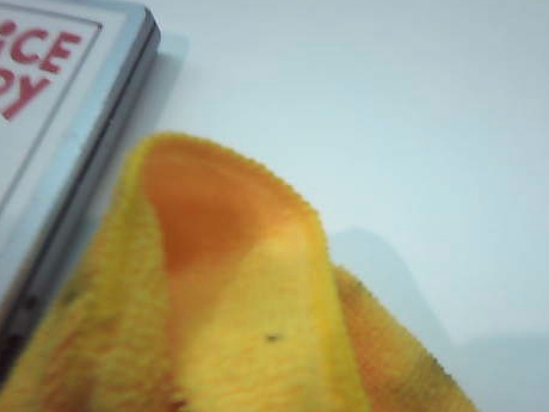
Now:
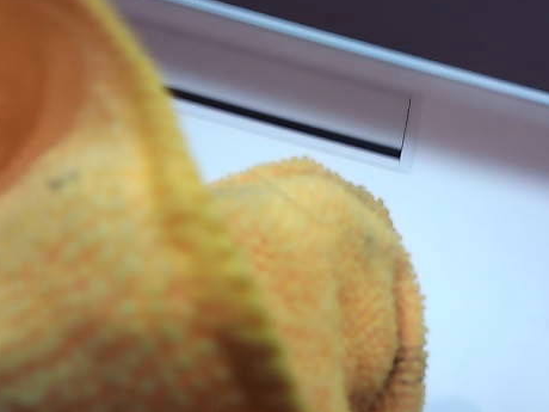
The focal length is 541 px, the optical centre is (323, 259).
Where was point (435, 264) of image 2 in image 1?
out of view
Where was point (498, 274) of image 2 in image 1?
out of view
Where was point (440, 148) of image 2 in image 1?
out of view
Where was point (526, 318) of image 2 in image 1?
out of view
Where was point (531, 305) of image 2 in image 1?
out of view
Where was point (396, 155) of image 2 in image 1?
out of view
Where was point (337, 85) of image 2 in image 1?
out of view
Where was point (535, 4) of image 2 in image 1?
out of view
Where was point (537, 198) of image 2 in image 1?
out of view
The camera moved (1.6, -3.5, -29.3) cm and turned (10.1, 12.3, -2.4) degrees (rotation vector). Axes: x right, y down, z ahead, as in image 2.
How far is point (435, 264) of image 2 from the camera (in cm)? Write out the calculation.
Same point in image 1: out of view, so can't triangulate
Estimated depth ≈ 51.9 cm
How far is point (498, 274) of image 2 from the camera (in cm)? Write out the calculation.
Same point in image 1: out of view, so can't triangulate
Estimated depth ≈ 52.4 cm
